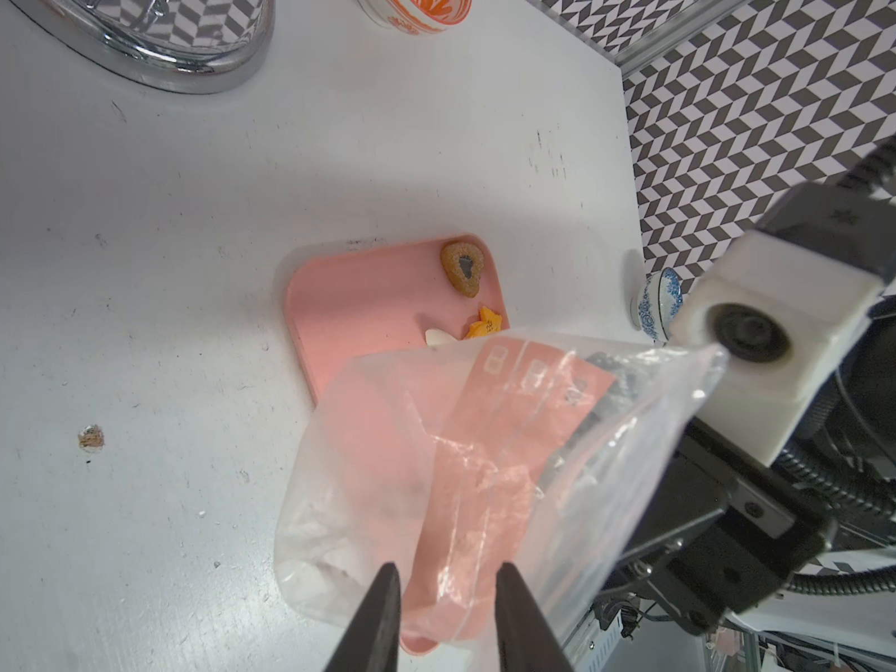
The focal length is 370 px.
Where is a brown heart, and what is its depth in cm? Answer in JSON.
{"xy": [463, 272], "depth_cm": 37.7}
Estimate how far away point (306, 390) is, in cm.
27.5
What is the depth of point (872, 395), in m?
0.148
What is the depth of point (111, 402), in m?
0.204
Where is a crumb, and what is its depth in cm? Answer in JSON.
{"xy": [91, 438], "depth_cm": 19.8}
